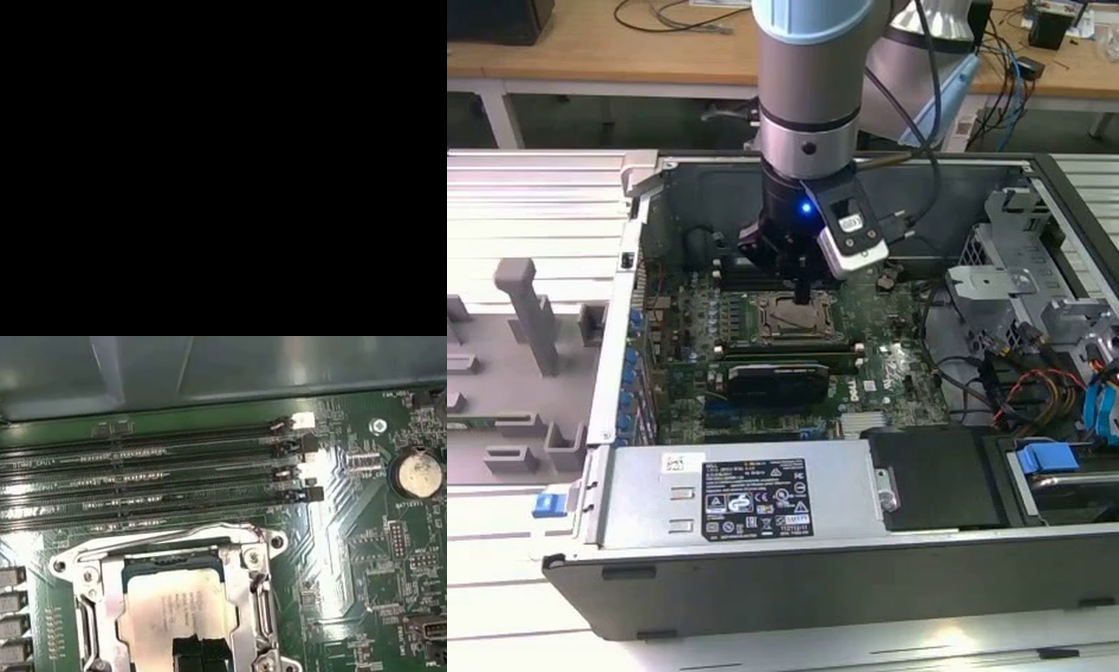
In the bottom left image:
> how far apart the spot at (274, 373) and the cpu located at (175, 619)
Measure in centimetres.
10.7 centimetres
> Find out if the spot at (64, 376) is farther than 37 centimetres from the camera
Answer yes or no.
No
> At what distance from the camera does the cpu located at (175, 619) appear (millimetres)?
197 millimetres
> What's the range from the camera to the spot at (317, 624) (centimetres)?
21.5 centimetres
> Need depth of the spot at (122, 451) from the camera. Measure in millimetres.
200 millimetres
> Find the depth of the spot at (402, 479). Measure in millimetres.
216 millimetres
